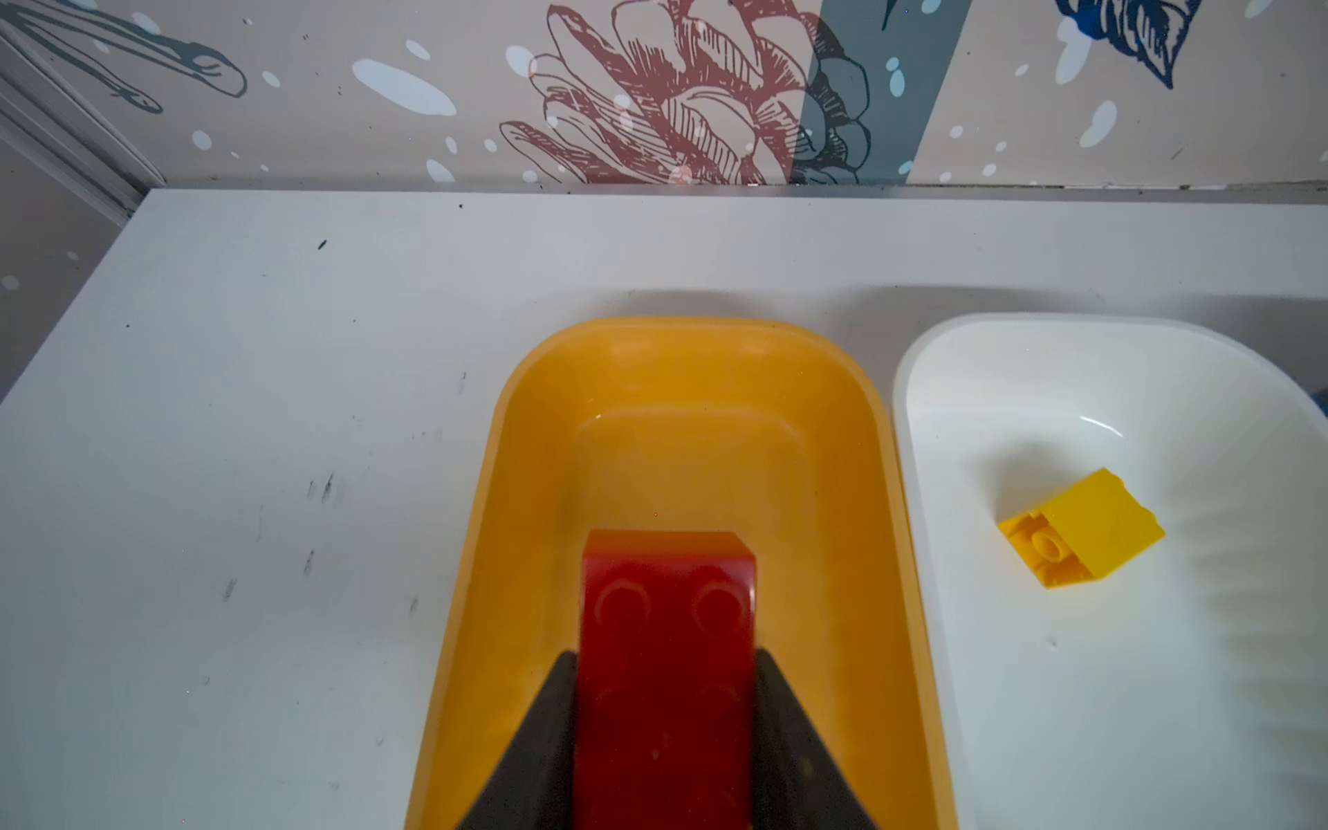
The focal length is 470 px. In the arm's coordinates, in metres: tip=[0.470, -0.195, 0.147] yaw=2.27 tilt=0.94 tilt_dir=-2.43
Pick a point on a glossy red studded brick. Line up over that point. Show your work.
Glossy red studded brick: pixel (667, 647)
Going straight down, the gripper lands at: (661, 669)
Offset right in the image ≈ 0.001 m
Offset up in the image ≈ 0.003 m
Image right, in the arm's axes = (cos(yaw), sin(yaw)) = (cos(2.27), sin(2.27)) = (-0.644, 0.765)
Image up, in the arm's axes = (-sin(yaw), cos(yaw)) = (-0.765, -0.644)
Move = offset right × image right + offset up × image up = 0.001 × (-0.644, 0.765) + 0.003 × (-0.765, -0.644) = (-0.003, -0.001) m
New position = tip + move = (0.470, -0.195) + (-0.003, -0.001) = (0.467, -0.196) m
Length of the move = √((-0.003)² + (-0.001)²) = 0.003 m
Lined up already (within 0.02 m)? 0.003 < 0.02, so yes
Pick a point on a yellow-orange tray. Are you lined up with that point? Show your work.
Yellow-orange tray: pixel (503, 444)
Going straight down, the gripper lands at: (661, 669)
Offset right in the image ≈ -0.067 m
Offset up in the image ≈ 0.076 m
Image right, in the arm's axes = (cos(yaw), sin(yaw)) = (cos(2.27), sin(2.27)) = (-0.644, 0.765)
Image up, in the arm's axes = (-sin(yaw), cos(yaw)) = (-0.765, -0.644)
Move = offset right × image right + offset up × image up = -0.067 × (-0.644, 0.765) + 0.076 × (-0.765, -0.644) = (-0.015, -0.100) m
New position = tip + move = (0.470, -0.195) + (-0.015, -0.100) = (0.455, -0.295) m
Length of the move = √((-0.015)² + (-0.100)²) = 0.101 m
Lined up (within 0.02 m)? 0.101 ≥ 0.02, so no
